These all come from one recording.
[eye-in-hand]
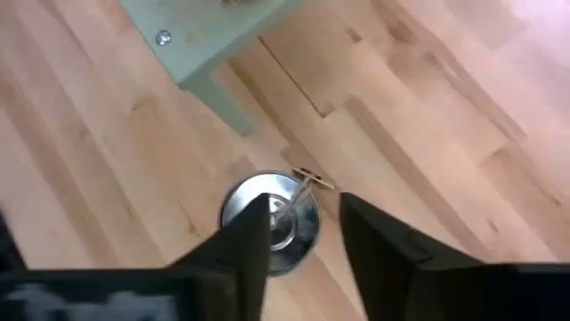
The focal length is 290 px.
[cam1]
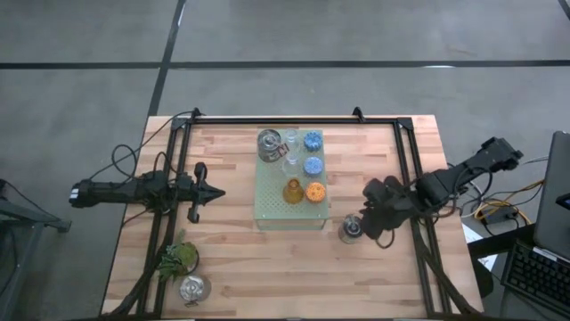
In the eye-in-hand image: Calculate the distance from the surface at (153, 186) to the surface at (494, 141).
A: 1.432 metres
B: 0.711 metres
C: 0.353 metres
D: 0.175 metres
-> C
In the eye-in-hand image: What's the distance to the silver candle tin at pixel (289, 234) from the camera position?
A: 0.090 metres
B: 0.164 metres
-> B
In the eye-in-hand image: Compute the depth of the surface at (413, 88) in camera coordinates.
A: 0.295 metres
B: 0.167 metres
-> A
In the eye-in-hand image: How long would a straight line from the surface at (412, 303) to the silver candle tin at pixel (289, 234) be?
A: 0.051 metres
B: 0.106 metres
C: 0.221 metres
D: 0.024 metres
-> B
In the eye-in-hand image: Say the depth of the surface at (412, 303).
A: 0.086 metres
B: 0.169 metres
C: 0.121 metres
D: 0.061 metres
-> D
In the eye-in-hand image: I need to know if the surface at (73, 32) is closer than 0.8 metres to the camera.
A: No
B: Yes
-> B
